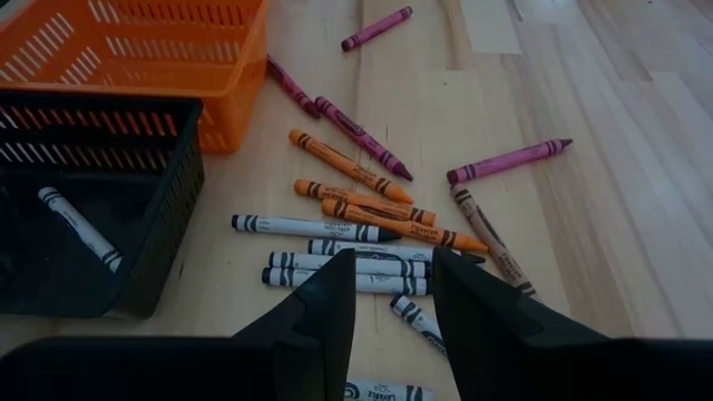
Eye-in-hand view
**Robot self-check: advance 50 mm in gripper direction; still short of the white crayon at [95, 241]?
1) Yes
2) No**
1

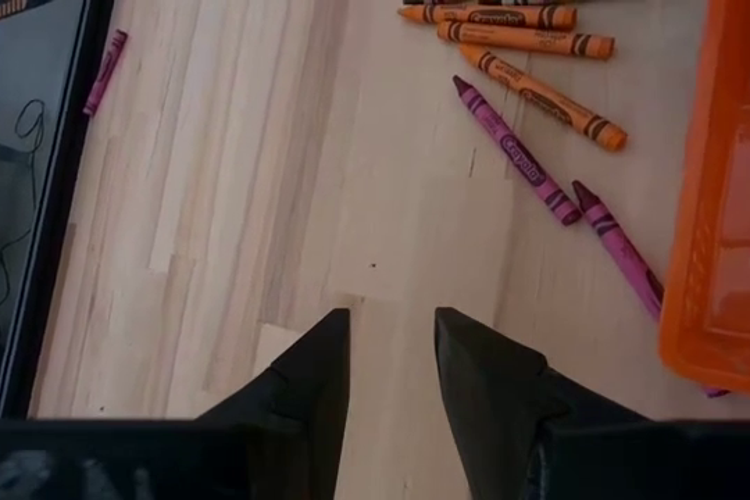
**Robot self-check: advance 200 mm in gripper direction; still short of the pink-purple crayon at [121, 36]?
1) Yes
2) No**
1

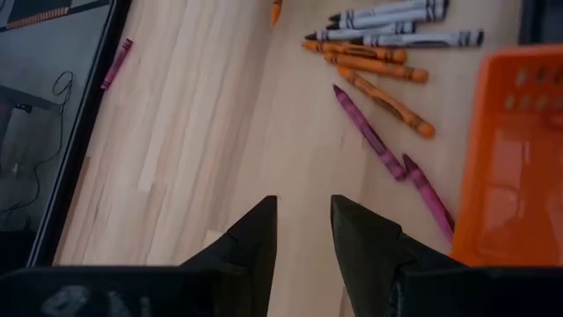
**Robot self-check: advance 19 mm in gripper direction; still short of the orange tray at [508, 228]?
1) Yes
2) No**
1

